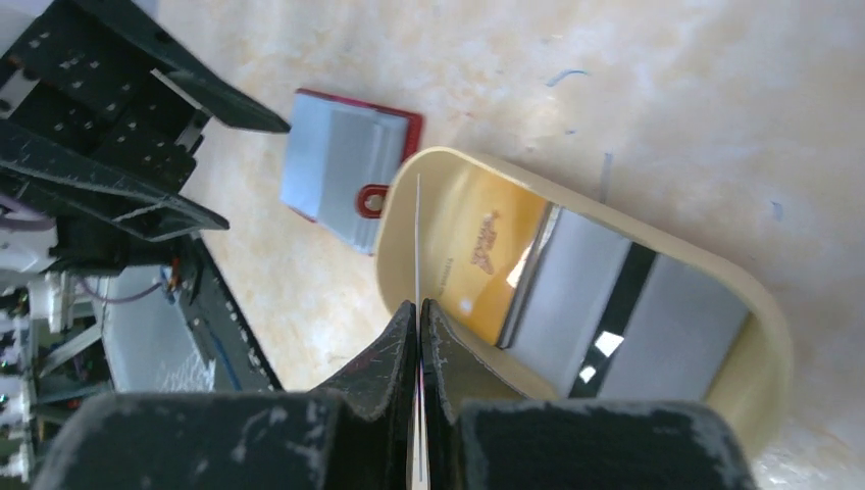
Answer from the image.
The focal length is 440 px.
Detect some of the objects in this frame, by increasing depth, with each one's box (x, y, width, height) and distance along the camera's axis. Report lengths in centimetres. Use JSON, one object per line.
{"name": "beige oval tray", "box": [375, 147, 418, 310], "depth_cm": 15.1}
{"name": "orange book", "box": [427, 168, 120, 176], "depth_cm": 23.2}
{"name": "red and gray notebook", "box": [281, 89, 142, 165], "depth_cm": 31.9}

